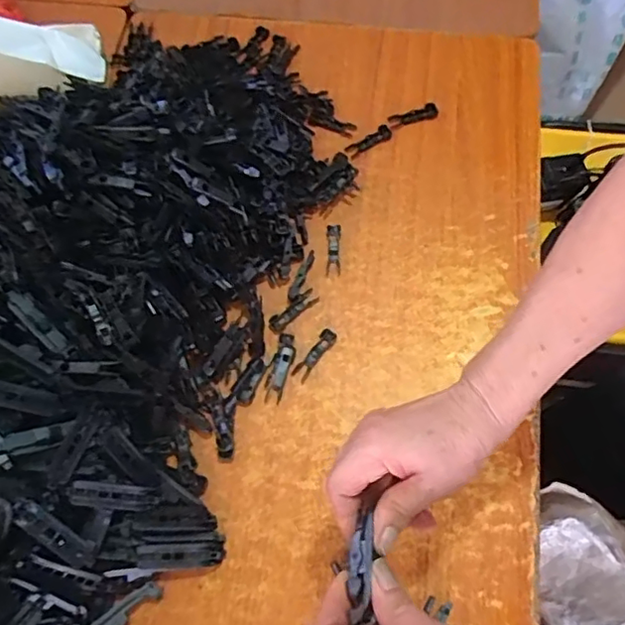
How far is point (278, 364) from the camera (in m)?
0.552
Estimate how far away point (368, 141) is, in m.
0.643
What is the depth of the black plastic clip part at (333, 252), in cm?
60.2
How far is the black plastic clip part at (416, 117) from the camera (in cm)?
65.7
